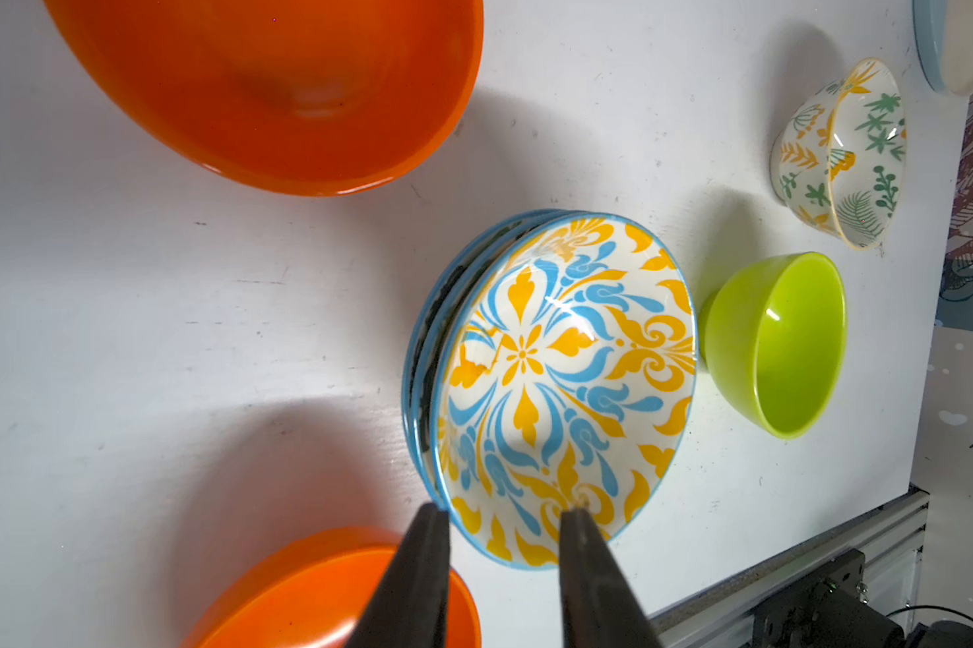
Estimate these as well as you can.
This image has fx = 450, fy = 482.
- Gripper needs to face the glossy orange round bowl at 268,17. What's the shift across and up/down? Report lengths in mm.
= 84 left, 93 up
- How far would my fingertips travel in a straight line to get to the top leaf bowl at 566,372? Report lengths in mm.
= 117
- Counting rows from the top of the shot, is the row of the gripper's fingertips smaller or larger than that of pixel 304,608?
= smaller
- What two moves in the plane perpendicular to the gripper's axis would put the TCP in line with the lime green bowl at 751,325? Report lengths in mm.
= 139 right, 51 down
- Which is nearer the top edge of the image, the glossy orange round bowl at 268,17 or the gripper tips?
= the glossy orange round bowl at 268,17
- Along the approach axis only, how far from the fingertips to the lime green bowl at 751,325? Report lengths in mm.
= 153
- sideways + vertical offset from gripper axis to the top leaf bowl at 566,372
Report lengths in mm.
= 27 right, 45 down
